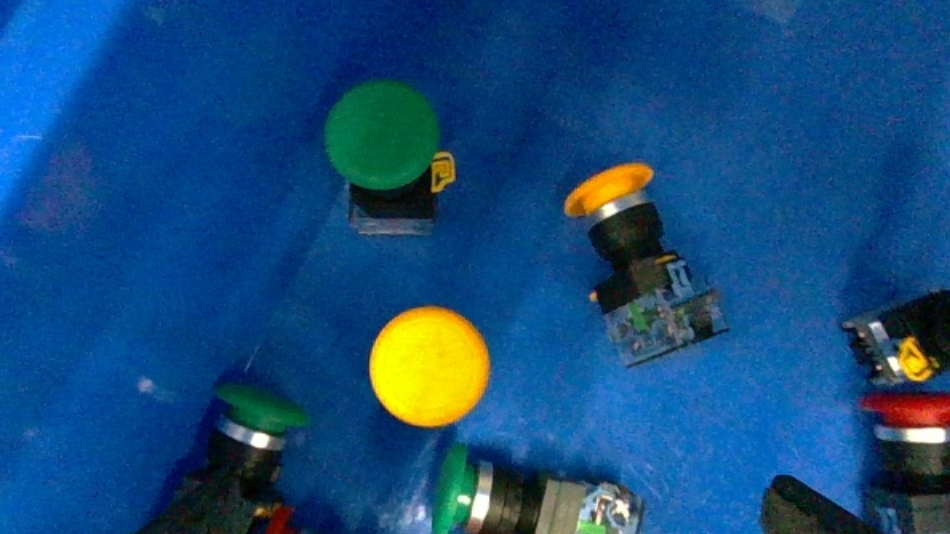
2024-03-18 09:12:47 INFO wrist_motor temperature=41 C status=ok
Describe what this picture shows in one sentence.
Several push-button switches with coloured caps lie scattered on a blue surface, with dark gripper parts at the bottom edge.
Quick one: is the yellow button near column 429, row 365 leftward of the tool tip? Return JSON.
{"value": true}
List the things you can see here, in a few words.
Green, yellow-orange and red push buttons, blue surface, dark gripper tips
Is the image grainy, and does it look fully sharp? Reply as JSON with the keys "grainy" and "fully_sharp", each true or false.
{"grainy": true, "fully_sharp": false}
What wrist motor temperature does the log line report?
The log line reports a wrist motor temperature of 41 C.
